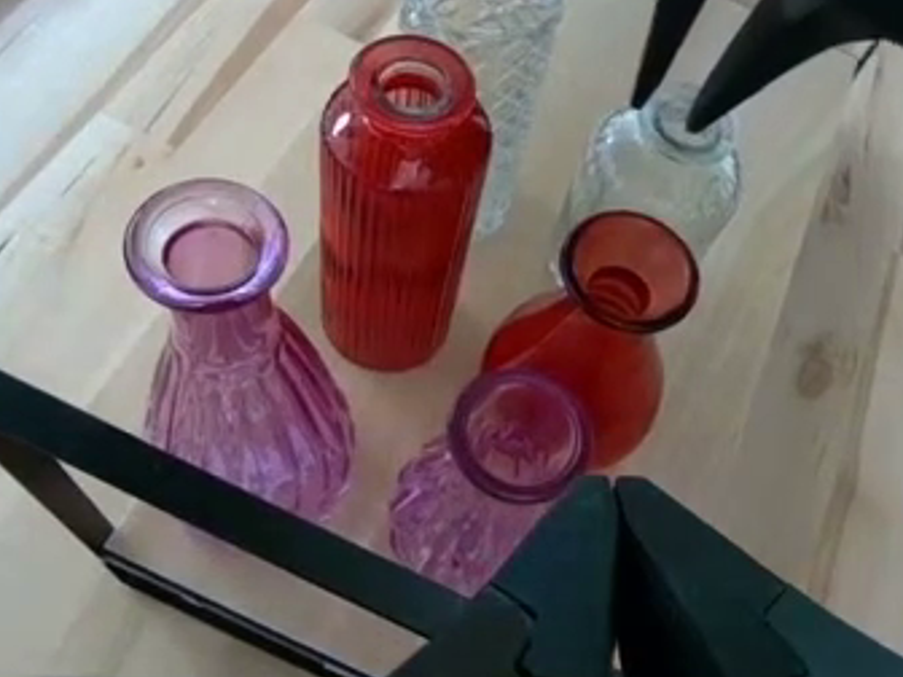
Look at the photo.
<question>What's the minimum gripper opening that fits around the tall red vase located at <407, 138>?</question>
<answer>To fit around the tall red vase located at <407, 138>, the fingers should spread 4.6 centimeters.</answer>
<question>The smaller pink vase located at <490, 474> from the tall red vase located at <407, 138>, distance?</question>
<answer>As the crow flies, the smaller pink vase located at <490, 474> to the tall red vase located at <407, 138> is 9.5 centimeters.</answer>
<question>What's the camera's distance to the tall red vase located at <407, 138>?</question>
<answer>From the lens, the tall red vase located at <407, 138> is about 23.8 centimeters away.</answer>
